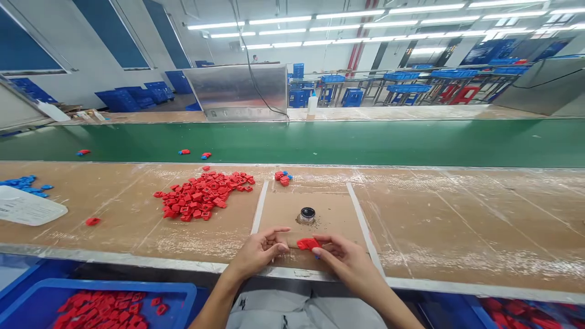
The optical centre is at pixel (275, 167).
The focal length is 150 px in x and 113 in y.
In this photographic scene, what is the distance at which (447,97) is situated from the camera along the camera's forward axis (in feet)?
12.518

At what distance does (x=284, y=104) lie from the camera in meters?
0.944

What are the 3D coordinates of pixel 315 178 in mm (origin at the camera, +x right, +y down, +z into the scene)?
(139, 51, 509)

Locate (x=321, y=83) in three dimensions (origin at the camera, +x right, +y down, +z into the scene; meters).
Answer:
(1.008, -2.464, 3.242)

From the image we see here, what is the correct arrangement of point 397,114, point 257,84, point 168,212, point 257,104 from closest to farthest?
point 168,212 < point 257,84 < point 257,104 < point 397,114

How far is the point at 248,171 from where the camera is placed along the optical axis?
0.560m

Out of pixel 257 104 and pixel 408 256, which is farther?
pixel 257 104

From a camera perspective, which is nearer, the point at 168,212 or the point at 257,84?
the point at 168,212

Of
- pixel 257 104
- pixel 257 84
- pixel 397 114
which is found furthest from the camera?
pixel 397 114

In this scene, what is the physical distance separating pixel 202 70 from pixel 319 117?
0.830m

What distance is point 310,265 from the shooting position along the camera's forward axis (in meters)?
0.296

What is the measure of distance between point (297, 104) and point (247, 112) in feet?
9.986

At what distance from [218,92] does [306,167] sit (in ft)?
2.860

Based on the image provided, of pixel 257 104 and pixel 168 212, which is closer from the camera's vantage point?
pixel 168 212

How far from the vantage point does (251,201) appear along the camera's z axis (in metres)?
0.441

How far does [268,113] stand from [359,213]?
3.063ft

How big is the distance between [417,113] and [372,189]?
3.684 ft

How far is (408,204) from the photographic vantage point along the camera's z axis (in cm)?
41.4

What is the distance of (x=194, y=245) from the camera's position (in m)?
0.344

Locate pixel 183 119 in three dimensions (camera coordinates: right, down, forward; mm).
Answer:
(-769, -529, 1206)

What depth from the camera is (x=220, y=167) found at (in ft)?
1.957

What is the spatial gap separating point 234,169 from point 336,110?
112.6cm

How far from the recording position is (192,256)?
325 mm
